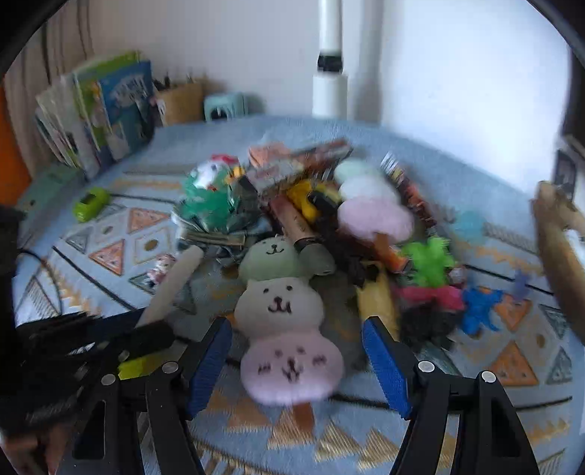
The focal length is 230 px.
Q: 200 millimeters: is the spot at pixel x=365, y=408 farther than that from the camera?
A: No.
Q: Say the depth of the spot at pixel x=266, y=392.
A: 94 millimeters.
Q: Distance from camera to the spot at pixel x=277, y=210 minus distance to the spot at pixel x=406, y=286: what is it?
A: 27 millimeters.
Q: Estimate depth: the spot at pixel x=421, y=349.
A: 125 millimeters.
